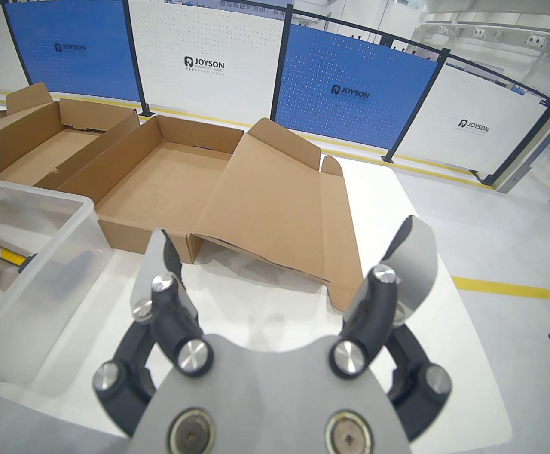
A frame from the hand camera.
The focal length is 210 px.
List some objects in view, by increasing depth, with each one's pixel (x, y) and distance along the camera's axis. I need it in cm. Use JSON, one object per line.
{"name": "open brown cardboard box", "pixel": [262, 193], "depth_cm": 36.5}
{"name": "white partition panel", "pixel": [210, 62], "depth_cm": 201.2}
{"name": "blue partition panel", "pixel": [335, 86], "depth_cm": 205.9}
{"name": "white partition panel", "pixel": [465, 120], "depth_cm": 209.9}

